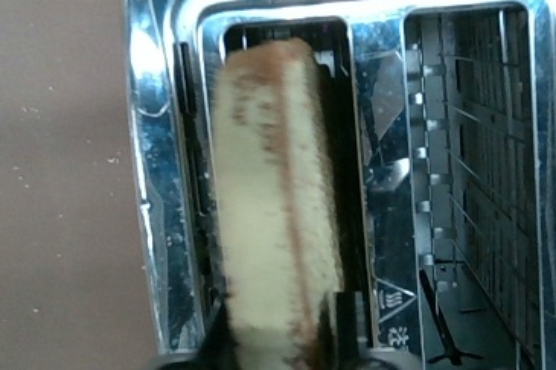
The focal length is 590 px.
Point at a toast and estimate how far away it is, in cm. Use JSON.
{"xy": [278, 215], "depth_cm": 14.9}
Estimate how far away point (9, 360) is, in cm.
37.2
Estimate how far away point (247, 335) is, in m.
0.146
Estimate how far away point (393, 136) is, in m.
0.173
